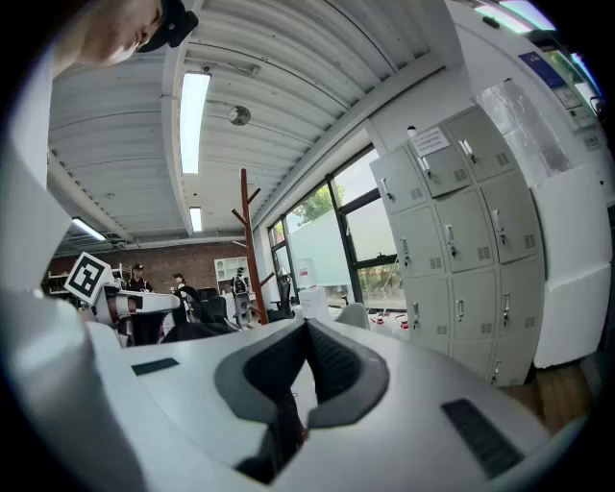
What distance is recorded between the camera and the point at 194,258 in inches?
143.45

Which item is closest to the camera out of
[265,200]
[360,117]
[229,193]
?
[360,117]

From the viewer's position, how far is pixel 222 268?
400.4 centimetres

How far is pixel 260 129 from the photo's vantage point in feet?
4.954

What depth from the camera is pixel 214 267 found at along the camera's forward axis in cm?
391.7

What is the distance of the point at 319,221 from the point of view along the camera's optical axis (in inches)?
102.22

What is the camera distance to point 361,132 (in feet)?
4.863

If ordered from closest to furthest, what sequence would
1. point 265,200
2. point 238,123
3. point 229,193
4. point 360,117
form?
point 238,123, point 360,117, point 229,193, point 265,200

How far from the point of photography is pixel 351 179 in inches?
79.75

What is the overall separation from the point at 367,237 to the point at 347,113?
65.78 inches

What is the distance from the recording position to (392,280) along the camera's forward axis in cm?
169.4

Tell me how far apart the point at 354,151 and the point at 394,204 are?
1.415m

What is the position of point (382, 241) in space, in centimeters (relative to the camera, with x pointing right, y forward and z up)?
(91.2, 170.5, 5.1)

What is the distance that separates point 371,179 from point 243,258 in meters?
4.208

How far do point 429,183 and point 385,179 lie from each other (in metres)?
0.310

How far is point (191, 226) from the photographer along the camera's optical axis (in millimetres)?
2961

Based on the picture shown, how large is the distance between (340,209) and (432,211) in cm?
150.3

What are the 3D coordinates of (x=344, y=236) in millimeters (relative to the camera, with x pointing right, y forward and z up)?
(506, 2099, 131)

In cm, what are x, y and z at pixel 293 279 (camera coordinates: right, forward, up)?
(-39.8, 340.8, -80.3)

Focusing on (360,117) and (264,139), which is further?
(264,139)

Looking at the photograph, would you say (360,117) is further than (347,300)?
No

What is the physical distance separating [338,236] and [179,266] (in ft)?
14.665

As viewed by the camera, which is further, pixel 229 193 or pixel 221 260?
pixel 221 260
